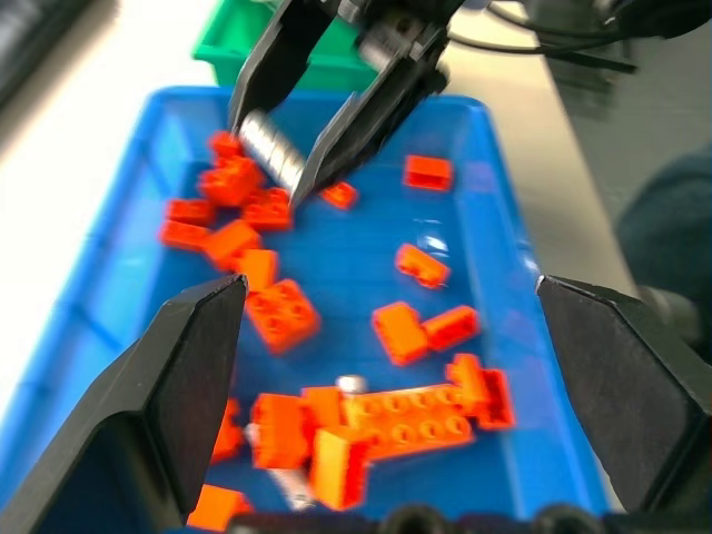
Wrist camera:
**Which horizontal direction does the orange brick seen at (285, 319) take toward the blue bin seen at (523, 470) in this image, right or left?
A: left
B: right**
B

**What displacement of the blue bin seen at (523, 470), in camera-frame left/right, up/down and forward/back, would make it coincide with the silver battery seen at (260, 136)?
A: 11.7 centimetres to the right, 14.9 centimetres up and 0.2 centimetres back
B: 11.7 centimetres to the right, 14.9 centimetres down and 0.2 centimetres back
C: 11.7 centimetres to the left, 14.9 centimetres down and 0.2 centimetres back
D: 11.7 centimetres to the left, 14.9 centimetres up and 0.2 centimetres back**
D

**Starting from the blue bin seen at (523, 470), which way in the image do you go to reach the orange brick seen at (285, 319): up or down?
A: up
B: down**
A

